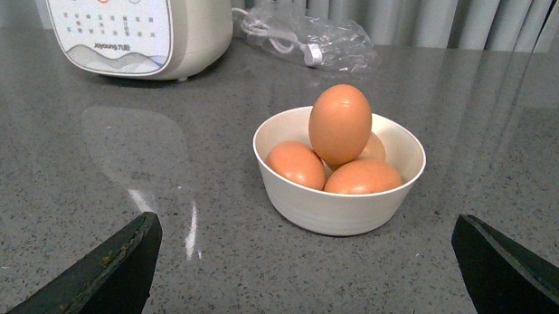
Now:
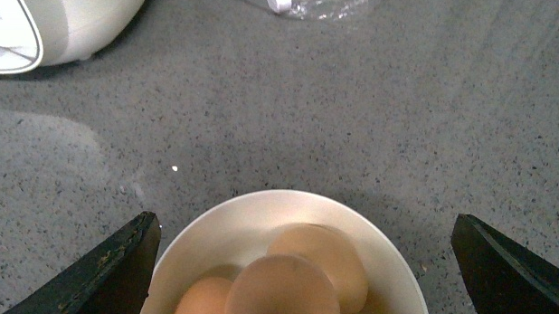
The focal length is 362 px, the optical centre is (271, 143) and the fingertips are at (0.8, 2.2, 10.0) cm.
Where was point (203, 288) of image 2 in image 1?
[282, 146]
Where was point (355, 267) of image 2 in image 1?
[378, 148]
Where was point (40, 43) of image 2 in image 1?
[170, 54]
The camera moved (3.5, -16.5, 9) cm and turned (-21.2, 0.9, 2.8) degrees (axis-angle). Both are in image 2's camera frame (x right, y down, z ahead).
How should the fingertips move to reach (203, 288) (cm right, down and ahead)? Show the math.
In image 1: (282, 146)
Lens distortion: small
With the camera's turn undone = (282, 146) rotated by (21.2, -0.9, -2.8) degrees = (273, 6)
Parallax in y = 6 − 288 = -282 px
Pixels from centre = 6 − 143 = -137 px
Depth = (focal length × move down − pixels from centre × move ahead) ÷ parallax = (362 × (-16.5) − (-137) × 9) ÷ (-282) = (-5973 − (-1233)) ÷ (-282) = -4740 ÷ (-282) = 16.8 cm
Right of the camera = (x − centre x) × depth ÷ focal length = (203 − 271) × 16.8 ÷ 362 = -3.2 cm
Down from the camera = (y − centre y) × depth ÷ focal length = (288 − 143) × 16.8 ÷ 362 = 6.7 cm
From the fingertips = (right, down, depth) − fingertips = (-3.2, 6.7, 16.8) − (0.8, 2.2, 10.0) = (-4.0, 4.5, 6.8) cm
Would the fingertips close on that exact spot? no
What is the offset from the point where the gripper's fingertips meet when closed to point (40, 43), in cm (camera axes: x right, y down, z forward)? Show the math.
In image 1: (170, 54)
Lens distortion: small
With the camera's turn undone = (170, 54) rotated by (21.2, -0.9, -2.8) degrees = (136, -105)
Parallax in y = -105 − 43 = -148 px
Pixels from centre = -105 − 143 = -248 px
Depth = (focal length × move down − pixels from centre × move ahead) ÷ parallax = (362 × (-16.5) − (-248) × 9) ÷ (-148) = (-5973 − (-2232)) ÷ (-148) = -3741 ÷ (-148) = 25.3 cm
Right of the camera ≈ -16.4 cm
Down from the camera ≈ -7.0 cm
From the fingertips = (right, down, depth) − fingertips = (-16.4, -7.0, 25.3) − (0.8, 2.2, 10.0) = (-17.2, -9.2, 15.3) cm
Would the fingertips close on that exact spot? no
